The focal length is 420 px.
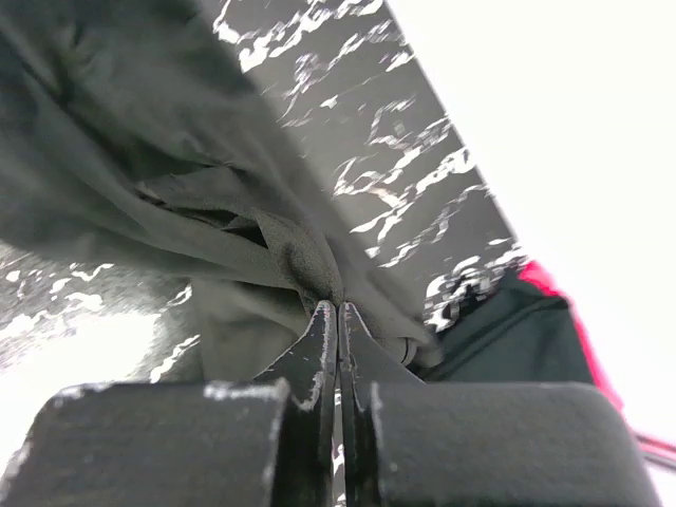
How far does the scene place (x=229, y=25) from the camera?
386 millimetres

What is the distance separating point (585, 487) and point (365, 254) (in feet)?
1.30

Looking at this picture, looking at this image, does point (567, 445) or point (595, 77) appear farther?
point (595, 77)

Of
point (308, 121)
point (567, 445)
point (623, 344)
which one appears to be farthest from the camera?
point (623, 344)

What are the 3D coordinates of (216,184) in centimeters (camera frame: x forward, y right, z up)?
(34.5, -10.6, 6.2)

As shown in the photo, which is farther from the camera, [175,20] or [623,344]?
[623,344]

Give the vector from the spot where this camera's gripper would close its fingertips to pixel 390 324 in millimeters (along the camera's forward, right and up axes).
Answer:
(245, 48, -44)

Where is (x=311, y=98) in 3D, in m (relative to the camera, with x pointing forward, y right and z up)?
(0.414, -0.031, 0.160)

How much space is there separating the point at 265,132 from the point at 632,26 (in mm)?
304

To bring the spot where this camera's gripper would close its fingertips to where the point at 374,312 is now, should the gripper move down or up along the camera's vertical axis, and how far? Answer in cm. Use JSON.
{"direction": "down", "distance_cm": 3.2}

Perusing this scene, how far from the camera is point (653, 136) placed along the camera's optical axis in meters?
0.33

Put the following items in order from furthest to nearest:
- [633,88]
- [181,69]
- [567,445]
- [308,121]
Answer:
1. [308,121]
2. [181,69]
3. [633,88]
4. [567,445]

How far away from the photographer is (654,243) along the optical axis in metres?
0.38

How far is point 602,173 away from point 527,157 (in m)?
0.08

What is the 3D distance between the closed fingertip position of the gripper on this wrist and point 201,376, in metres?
0.25

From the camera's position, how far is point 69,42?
0.33m

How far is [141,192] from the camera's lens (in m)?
0.33

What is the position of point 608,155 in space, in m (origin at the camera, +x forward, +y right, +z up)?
(0.366, 0.239, 0.091)

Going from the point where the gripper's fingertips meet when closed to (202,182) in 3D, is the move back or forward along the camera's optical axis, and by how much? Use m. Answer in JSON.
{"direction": "forward", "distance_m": 0.194}

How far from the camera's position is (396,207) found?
44.4 cm

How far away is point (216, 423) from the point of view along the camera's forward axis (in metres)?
0.03

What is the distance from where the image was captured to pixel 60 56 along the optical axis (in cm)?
32.6

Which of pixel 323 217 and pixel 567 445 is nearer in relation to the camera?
pixel 567 445

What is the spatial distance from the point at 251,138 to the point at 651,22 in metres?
0.32

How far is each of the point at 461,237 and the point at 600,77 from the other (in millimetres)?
202

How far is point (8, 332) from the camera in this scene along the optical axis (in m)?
0.30

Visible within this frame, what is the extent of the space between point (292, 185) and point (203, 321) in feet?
0.49
